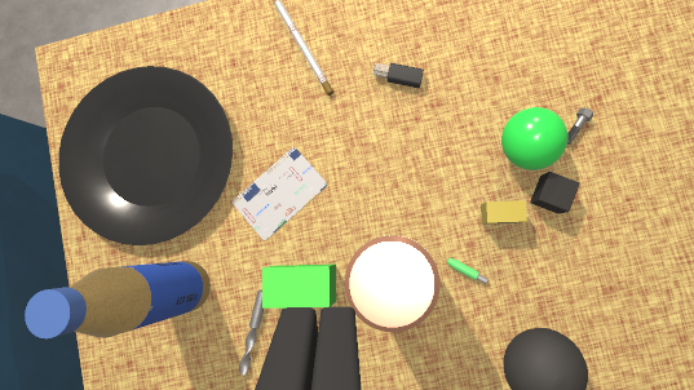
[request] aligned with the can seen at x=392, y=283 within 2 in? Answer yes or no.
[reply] no
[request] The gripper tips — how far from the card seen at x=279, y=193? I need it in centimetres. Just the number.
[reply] 34.0
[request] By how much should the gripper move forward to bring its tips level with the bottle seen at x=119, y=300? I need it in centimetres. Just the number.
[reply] 15.1
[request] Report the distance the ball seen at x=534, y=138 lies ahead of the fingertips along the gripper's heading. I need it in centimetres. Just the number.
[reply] 26.1
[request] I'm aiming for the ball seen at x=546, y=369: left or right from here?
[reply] right
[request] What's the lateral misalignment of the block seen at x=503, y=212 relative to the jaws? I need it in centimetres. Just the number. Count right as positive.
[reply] +13.1
